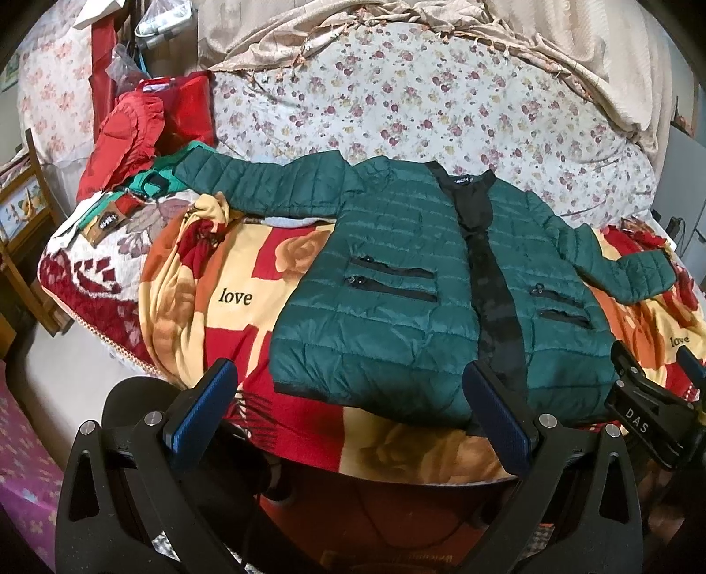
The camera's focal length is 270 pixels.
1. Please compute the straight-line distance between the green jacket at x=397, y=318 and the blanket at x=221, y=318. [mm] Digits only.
221
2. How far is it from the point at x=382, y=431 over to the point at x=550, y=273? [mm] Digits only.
335
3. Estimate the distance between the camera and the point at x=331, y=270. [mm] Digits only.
326
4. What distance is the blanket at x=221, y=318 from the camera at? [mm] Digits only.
324
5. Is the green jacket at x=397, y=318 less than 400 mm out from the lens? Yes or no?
Yes.
